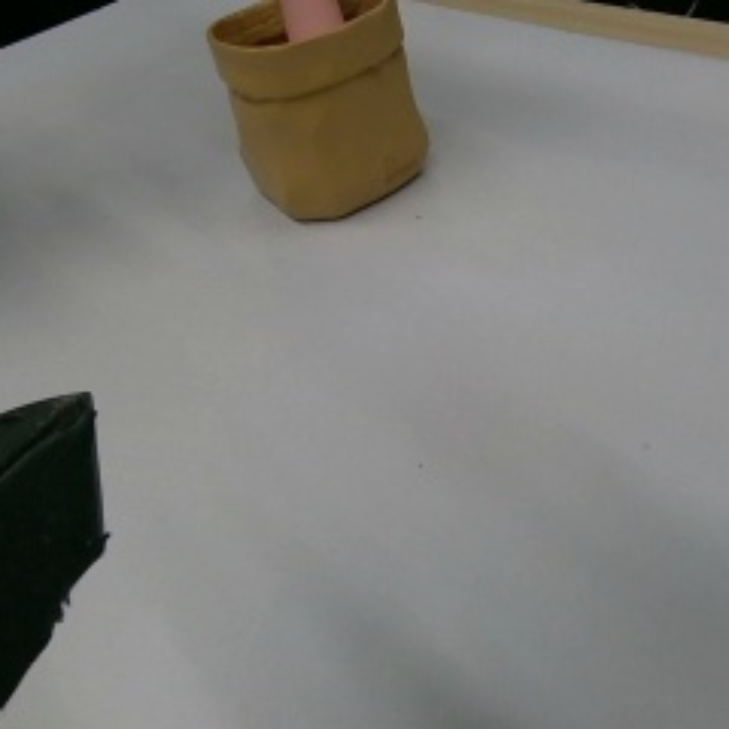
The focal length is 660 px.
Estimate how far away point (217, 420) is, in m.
0.222
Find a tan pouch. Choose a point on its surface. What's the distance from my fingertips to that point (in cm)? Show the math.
Where the fingertips would meet: pixel (406, 402), depth ≈ 11.2 cm
Tan pouch: pixel (320, 107), depth ≈ 25.6 cm
Forward = object depth − fingertip depth = 25.6 − 11.2 = 14.4 cm
Right of the fingertips ≈ -2.2 cm
Down from the fingertips ≈ -10.6 cm
Total distance = √(forward² + right² + down²) = √(14.4² + (-2.2)² + (-10.6)²) = 18.0 cm
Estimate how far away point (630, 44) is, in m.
0.365
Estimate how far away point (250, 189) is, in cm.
32.2
